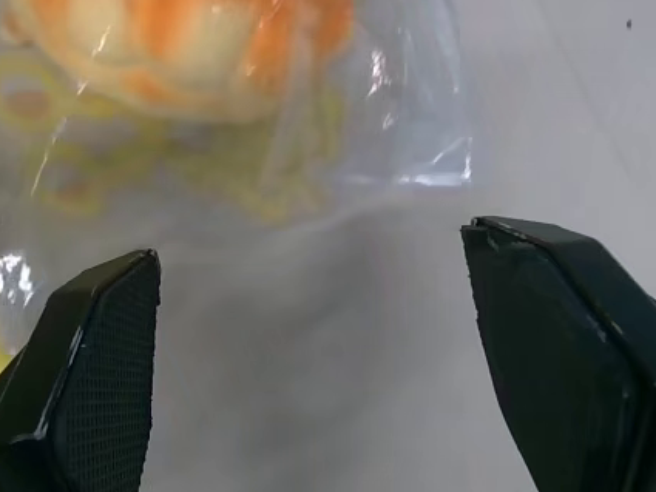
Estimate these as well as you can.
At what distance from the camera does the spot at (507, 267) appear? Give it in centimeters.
Estimated at 8.9 cm.

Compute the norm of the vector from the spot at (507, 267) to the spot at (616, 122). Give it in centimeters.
They're about 16.7 cm apart.

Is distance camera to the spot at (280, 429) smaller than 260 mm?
yes

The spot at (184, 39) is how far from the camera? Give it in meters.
Around 0.108 m.

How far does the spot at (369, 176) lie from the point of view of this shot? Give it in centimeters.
Its depth is about 16.0 cm.

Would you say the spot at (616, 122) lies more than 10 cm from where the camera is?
yes

